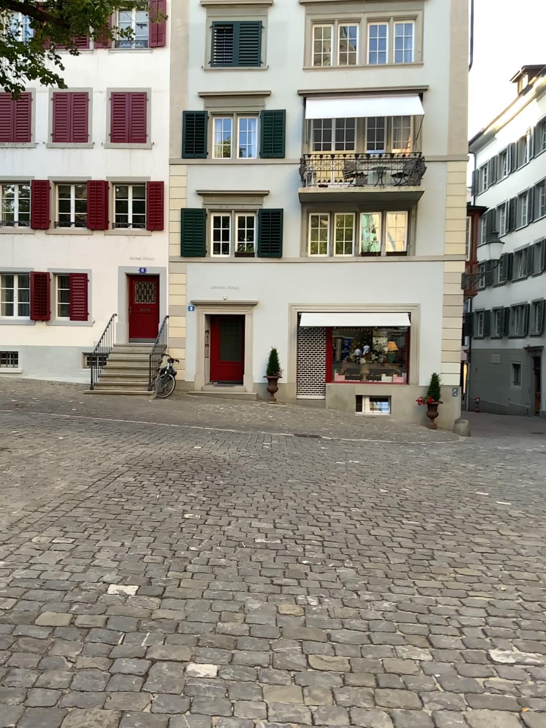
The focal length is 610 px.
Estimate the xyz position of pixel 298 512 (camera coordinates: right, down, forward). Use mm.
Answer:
(218, 1275, 4957)

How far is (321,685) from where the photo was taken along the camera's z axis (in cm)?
237

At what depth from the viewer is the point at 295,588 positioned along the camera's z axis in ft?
11.0

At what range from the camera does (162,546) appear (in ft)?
12.8

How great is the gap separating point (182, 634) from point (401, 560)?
1.76 m

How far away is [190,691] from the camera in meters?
2.29

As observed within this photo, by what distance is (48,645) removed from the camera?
2.59 m

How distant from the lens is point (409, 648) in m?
2.75

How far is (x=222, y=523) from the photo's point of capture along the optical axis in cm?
450

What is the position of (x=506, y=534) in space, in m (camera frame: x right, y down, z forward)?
(1.83, 1.40, 4.73)

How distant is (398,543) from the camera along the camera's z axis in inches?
171

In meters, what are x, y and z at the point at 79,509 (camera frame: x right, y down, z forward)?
(-1.43, 1.14, 4.50)

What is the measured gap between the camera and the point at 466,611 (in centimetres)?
321

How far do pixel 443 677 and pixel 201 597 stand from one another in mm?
1260
